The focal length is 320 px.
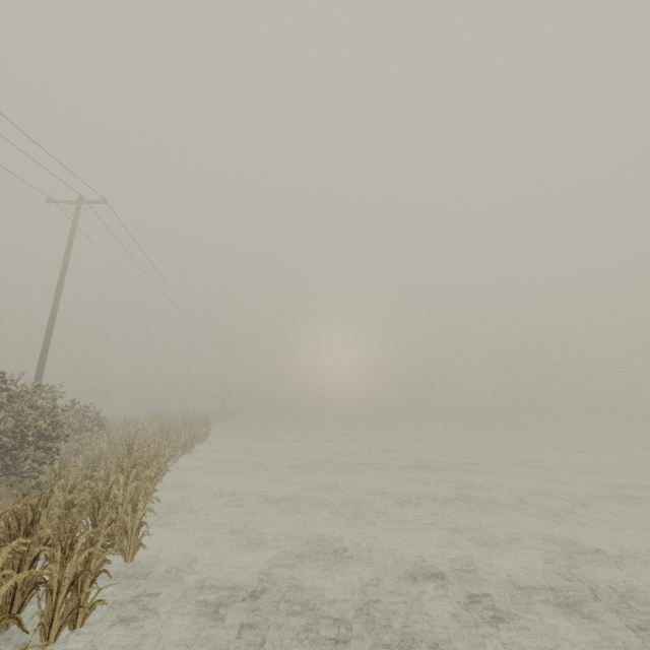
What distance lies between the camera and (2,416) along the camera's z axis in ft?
28.0

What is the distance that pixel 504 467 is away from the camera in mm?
14922

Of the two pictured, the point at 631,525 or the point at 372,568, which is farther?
the point at 631,525

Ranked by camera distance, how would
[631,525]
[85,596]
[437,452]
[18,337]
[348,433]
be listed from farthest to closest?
[18,337], [348,433], [437,452], [631,525], [85,596]

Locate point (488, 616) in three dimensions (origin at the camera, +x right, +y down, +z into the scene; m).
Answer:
(2.35, 4.21, 4.68)

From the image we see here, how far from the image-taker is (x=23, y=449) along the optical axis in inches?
345

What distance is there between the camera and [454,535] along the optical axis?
24.6 ft

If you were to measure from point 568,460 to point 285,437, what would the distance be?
67.1 ft

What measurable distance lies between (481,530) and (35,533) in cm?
869

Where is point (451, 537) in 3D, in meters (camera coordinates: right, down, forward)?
(2.87, 4.83, 7.38)

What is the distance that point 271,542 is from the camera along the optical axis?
7.14 m

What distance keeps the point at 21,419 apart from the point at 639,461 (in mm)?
26017

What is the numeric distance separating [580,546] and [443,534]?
109 inches

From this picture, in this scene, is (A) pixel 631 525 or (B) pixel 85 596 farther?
(A) pixel 631 525

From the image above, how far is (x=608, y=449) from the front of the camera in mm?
21484

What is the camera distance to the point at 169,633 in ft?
14.3

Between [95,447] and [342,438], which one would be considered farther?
[342,438]

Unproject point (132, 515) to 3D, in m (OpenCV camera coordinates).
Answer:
(-3.64, 3.60, 6.14)

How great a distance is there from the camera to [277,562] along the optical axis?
6281 mm

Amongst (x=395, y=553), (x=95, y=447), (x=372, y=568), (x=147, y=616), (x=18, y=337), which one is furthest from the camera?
(x=18, y=337)

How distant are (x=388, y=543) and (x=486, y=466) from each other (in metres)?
10.3

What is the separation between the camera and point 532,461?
16.4 m
